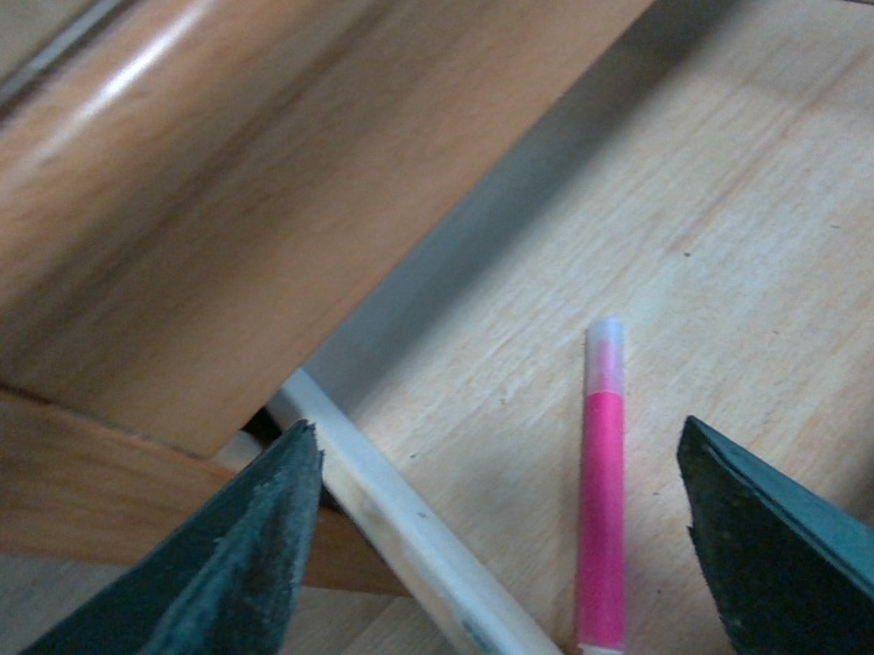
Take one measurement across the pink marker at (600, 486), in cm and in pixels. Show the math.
Actual size ≈ 1.7 cm
Endpoints: (579, 486), (624, 486)
Size in pixels = 624 − 579 = 45 px
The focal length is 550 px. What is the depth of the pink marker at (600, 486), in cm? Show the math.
Depth = focal length × actual size ÷ size in pixels = 550 × 1.7 ÷ 45 = 20.8 cm
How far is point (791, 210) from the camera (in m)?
0.24
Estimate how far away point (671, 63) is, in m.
0.30
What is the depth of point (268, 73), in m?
0.09
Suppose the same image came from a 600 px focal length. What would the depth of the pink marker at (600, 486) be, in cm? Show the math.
Depth = focal length × actual size ÷ size in pixels = 600 × 1.7 ÷ 45 = 22.7 cm
